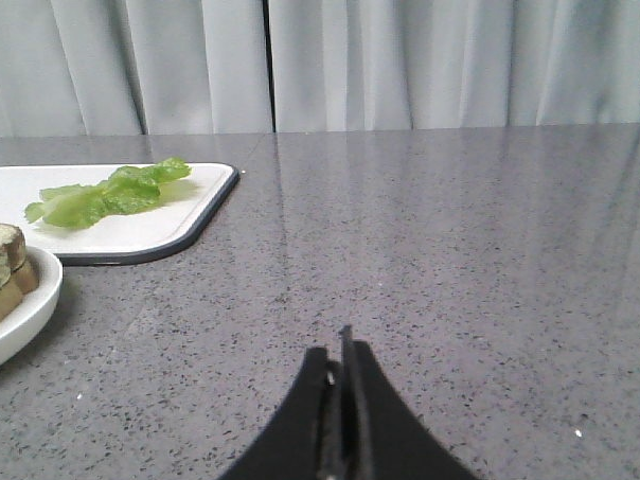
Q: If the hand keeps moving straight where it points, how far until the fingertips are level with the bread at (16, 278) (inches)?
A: ~7.7 inches
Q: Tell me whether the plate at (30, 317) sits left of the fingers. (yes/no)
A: Yes
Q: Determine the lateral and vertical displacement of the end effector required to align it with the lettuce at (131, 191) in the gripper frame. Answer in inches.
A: Left 7.1 inches, down 2.0 inches
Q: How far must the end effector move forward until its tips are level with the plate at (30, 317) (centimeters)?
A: ~14.5 centimeters
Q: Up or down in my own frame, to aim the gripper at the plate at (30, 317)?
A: Down
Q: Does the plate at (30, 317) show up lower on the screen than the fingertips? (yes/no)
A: No
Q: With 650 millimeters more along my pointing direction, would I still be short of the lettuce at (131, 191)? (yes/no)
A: No
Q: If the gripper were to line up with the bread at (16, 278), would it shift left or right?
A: Left
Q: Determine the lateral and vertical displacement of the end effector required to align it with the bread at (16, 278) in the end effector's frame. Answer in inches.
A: Left 7.7 inches, down 2.5 inches
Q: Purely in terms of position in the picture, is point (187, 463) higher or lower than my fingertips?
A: Lower
